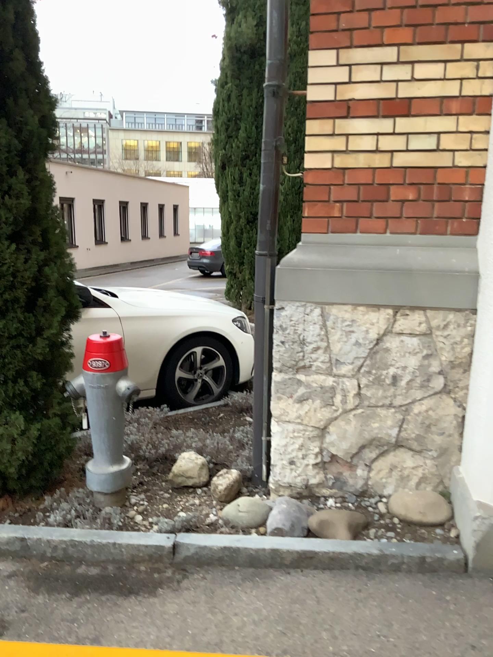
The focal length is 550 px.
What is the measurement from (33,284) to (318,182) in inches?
57.1

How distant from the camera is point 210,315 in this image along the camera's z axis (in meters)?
4.62

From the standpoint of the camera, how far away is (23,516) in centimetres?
264

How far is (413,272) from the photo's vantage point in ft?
7.77

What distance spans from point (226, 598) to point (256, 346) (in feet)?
3.95

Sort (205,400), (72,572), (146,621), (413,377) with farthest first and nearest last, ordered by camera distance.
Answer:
(205,400) > (413,377) > (72,572) > (146,621)

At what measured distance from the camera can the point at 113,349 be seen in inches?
100

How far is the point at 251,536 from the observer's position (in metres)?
2.27

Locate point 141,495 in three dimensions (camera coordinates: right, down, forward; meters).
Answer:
(-0.55, 0.92, 2.88)

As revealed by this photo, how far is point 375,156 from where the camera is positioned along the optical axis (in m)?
2.39

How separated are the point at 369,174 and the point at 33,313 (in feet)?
5.67

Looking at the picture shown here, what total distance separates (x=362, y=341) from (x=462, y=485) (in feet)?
2.41

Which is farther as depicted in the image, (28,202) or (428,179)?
(28,202)

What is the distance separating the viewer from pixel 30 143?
2529 millimetres

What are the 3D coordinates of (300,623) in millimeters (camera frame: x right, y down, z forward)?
(192, 1055, 1901)

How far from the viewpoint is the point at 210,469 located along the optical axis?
125 inches

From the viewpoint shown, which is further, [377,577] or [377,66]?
[377,66]

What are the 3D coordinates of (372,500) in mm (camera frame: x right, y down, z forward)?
(597, 843, 2564)

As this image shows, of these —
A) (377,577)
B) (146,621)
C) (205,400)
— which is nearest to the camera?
(146,621)

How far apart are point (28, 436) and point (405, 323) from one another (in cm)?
186

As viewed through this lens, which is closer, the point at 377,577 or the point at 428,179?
the point at 377,577

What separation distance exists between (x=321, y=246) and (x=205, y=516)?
55.2 inches

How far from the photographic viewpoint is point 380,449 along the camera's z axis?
254 cm
